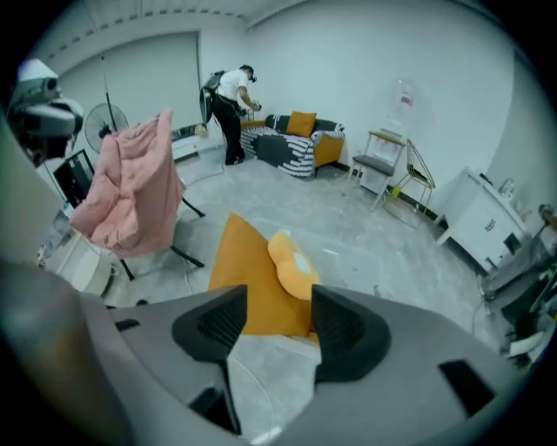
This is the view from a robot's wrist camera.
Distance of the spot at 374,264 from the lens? About 0.74 m.
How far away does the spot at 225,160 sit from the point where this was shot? About 1.84 m.
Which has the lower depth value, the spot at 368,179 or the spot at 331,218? The spot at 331,218.
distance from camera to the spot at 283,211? About 1.12 m.
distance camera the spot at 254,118 About 2.52 m.
